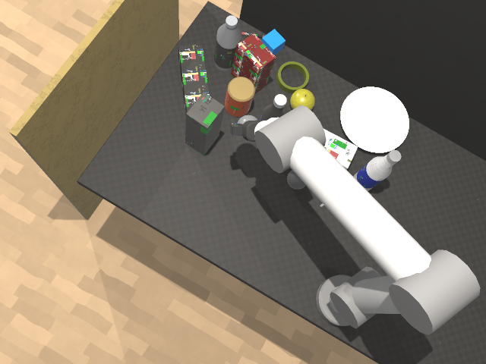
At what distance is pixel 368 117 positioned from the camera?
1494mm

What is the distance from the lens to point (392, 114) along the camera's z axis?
1502 millimetres

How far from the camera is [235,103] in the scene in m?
1.364

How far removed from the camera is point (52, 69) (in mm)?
2227

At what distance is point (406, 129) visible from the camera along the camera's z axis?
147.7 centimetres

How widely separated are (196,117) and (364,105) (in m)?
0.559

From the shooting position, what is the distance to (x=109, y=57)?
4.567 ft

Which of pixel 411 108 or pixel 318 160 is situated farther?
pixel 411 108

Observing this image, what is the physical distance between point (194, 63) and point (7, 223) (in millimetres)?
1134

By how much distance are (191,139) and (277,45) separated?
391mm

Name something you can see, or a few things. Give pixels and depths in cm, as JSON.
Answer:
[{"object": "bottle", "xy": [227, 44], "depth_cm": 134.5}, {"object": "cube", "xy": [273, 42], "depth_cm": 147.4}]

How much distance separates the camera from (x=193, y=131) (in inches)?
50.78

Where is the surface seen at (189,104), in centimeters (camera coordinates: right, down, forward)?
(-14.4, -21.0, 136.7)

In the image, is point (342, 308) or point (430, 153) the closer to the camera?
point (342, 308)

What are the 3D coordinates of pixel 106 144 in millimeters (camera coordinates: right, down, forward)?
(-372, -102, 1381)

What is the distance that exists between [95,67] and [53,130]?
0.199 m

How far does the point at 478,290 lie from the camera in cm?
83.0

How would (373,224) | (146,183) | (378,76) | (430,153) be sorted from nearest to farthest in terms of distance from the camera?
(373,224) < (146,183) < (430,153) < (378,76)
